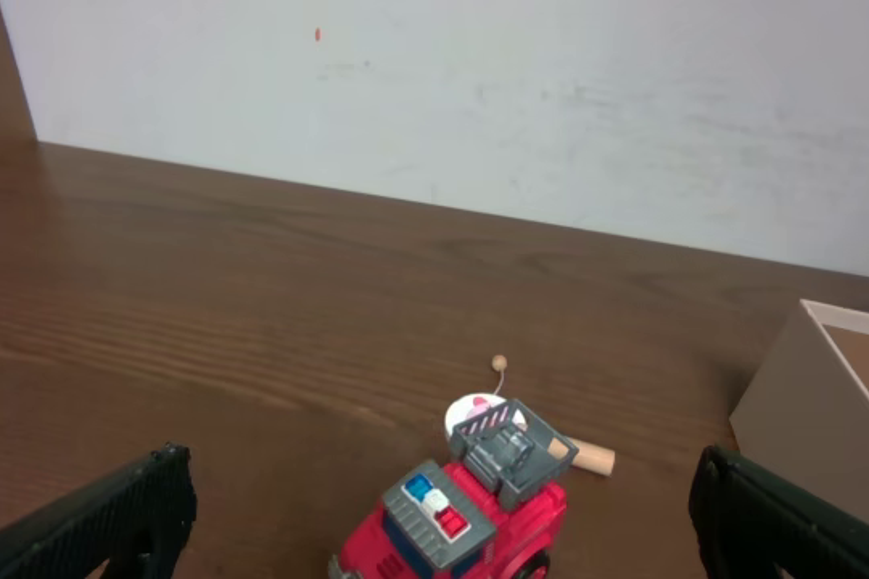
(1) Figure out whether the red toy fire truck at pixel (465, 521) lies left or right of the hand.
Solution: Right.
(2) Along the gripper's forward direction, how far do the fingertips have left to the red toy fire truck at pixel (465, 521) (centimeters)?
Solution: 6.7cm.
